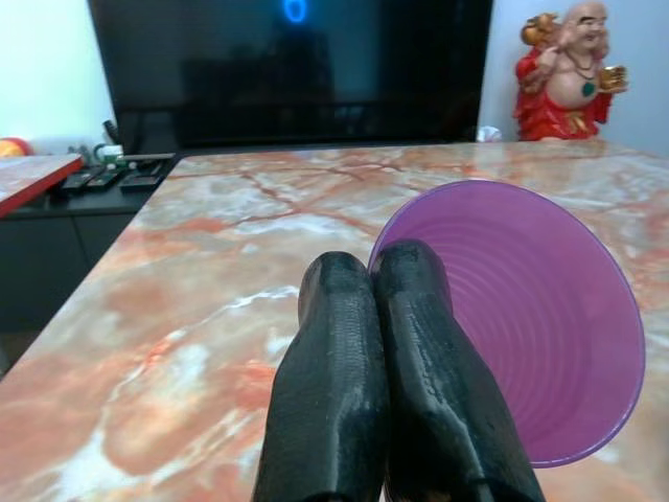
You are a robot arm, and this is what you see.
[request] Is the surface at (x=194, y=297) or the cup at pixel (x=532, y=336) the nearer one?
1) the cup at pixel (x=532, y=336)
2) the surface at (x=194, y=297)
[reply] 1
